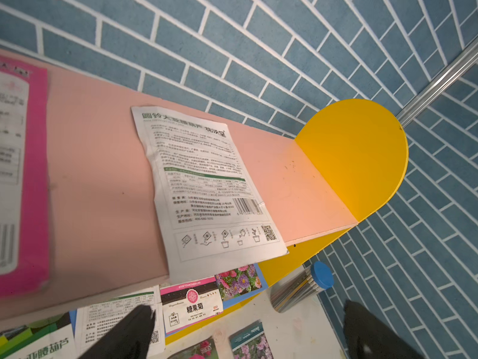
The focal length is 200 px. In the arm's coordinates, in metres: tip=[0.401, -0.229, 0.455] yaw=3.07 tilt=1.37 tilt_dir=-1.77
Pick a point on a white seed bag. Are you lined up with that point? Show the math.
White seed bag: pixel (209, 189)
Spot straight below the gripper: (212, 330)
Gap right in the picture ~ -0.018 m
Gap up in the picture ~ 0.104 m
Picture right, in the arm's axes = (cos(yaw), sin(yaw)) = (cos(3.07), sin(3.07)) = (-0.997, 0.072)
Picture up, in the arm's axes = (-sin(yaw), cos(yaw)) = (-0.072, -0.997)
Move = gap right * picture right + gap up * picture up = -0.018 * (-0.997, 0.072) + 0.104 * (-0.072, -0.997) = (0.010, -0.105) m
New position = tip + move = (0.401, -0.229) + (0.010, -0.105) = (0.411, -0.334) m
Distance to move = sqrt(0.010**2 + (-0.105)**2) = 0.105 m
Lined up (within 0.02 m)? 0.105 >= 0.02, so no
